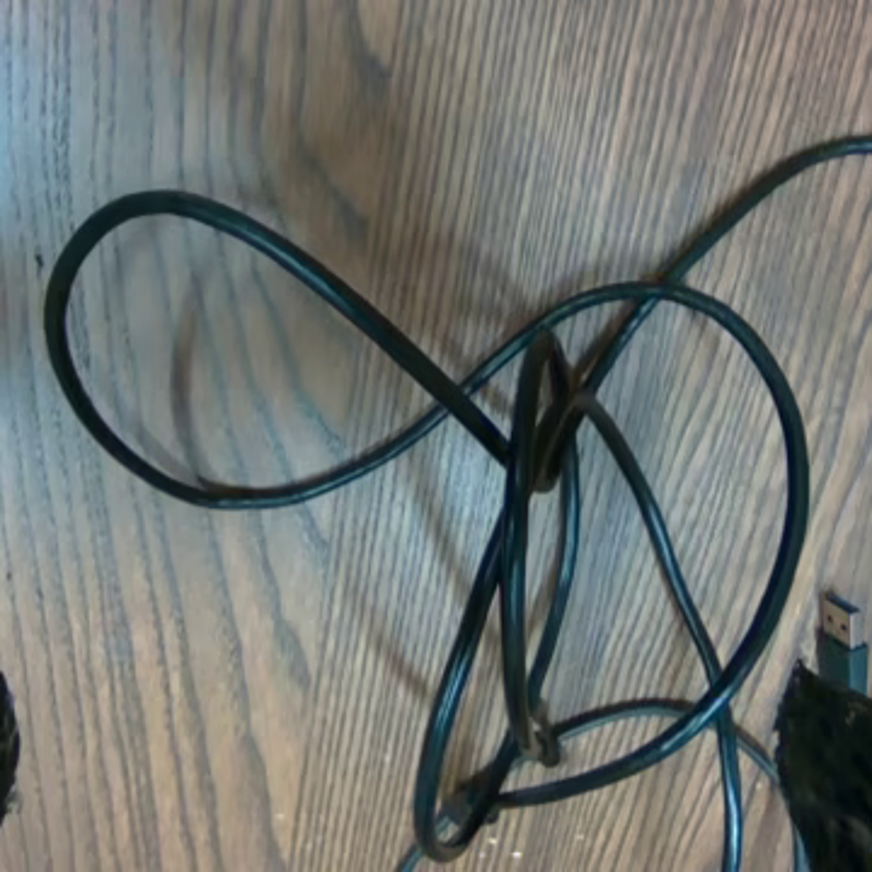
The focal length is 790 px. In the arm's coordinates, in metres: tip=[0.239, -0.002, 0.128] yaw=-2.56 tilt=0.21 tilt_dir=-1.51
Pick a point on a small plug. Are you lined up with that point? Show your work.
Small plug: at (841, 621)
Spot straight below the gripper: (349, 425)
Offset right in the picture ≈ 0.160 m
Offset up in the picture ≈ -0.067 m
Picture right, in the arm's axes = (cos(yaw), sin(yaw)) = (cos(-2.56), sin(-2.56)) = (-0.836, -0.549)
Picture up, in the arm's axes = (-sin(yaw), cos(yaw)) = (0.549, -0.836)
Move = offset right * picture right + offset up * picture up = 0.160 * (-0.836, -0.549) + (-0.067) * (0.549, -0.836) = (-0.171, -0.032) m
New position = tip + move = (0.239, -0.002) + (-0.171, -0.032) = (0.068, -0.034) m
Distance to move = sqrt((-0.171)^2 + (-0.032)^2) = 0.174 m
Lined up (within 0.02 m)? 0.174 >= 0.02, so no
